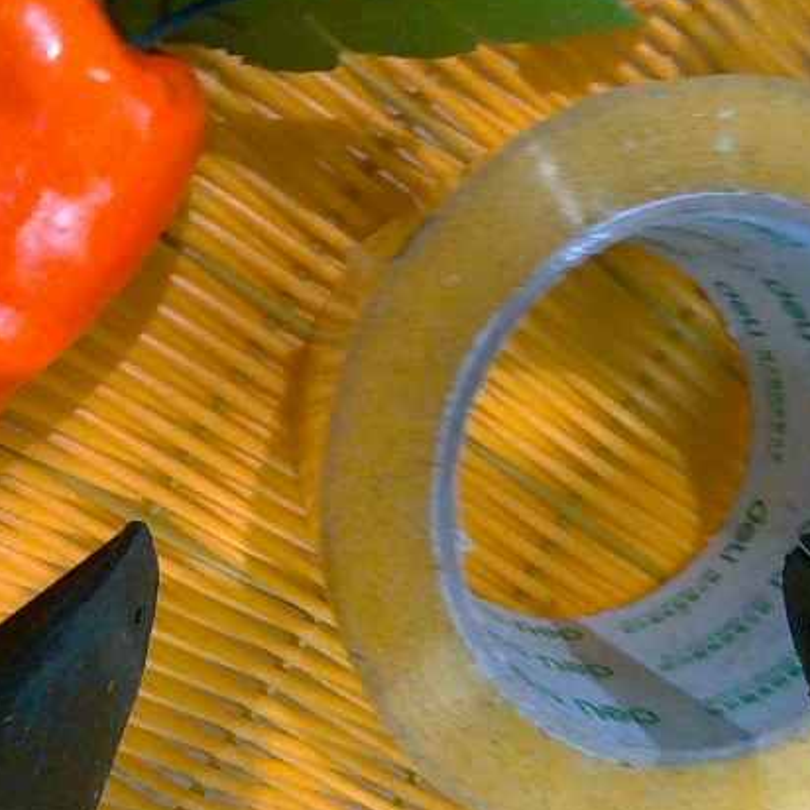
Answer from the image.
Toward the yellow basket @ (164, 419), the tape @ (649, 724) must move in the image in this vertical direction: up.
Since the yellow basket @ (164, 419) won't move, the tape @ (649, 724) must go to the left in the image to meet it.
